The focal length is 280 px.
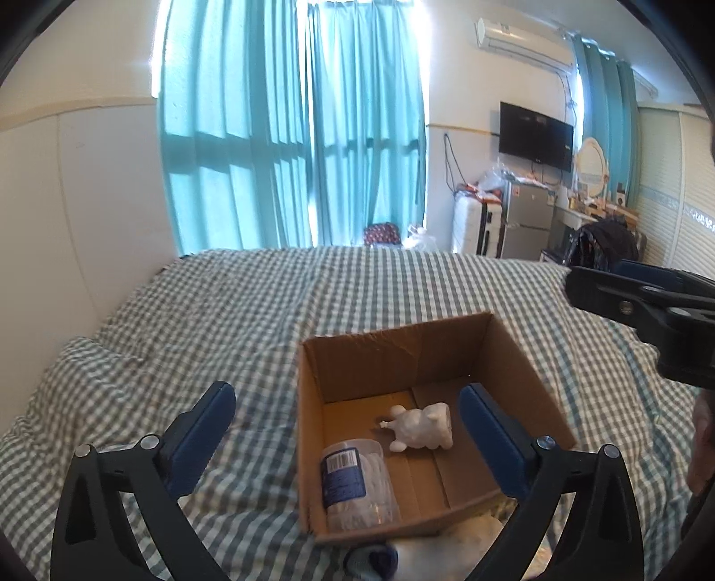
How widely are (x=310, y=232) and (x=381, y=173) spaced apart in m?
0.789

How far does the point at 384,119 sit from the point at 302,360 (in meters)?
2.251

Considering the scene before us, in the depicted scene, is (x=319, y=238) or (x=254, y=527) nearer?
(x=254, y=527)

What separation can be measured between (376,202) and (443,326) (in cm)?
215.9

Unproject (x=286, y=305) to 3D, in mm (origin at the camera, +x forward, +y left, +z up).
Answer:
(488, 109, 2)

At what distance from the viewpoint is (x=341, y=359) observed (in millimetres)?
287

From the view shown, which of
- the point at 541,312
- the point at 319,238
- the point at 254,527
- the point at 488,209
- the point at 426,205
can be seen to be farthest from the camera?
the point at 319,238

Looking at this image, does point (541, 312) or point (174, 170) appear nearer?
point (541, 312)

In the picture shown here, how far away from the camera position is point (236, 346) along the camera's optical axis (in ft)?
1.299

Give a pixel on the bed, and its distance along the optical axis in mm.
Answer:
(250, 313), 472 mm

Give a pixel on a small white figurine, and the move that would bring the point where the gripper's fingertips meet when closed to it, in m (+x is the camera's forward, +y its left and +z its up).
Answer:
(422,427), offset (0.119, -0.076, -0.087)

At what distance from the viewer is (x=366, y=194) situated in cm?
218.8

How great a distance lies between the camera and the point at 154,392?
0.324 m

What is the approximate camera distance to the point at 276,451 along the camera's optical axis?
0.258 m

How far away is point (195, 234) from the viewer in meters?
0.890

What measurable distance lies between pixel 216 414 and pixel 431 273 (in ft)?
1.650

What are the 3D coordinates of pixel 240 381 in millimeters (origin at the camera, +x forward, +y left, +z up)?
(334, 140, -100)

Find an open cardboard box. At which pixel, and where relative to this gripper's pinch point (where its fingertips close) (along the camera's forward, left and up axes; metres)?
(508,366), offset (0.123, -0.174, -0.030)

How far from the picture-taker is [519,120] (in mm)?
1437

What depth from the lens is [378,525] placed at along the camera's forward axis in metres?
0.163
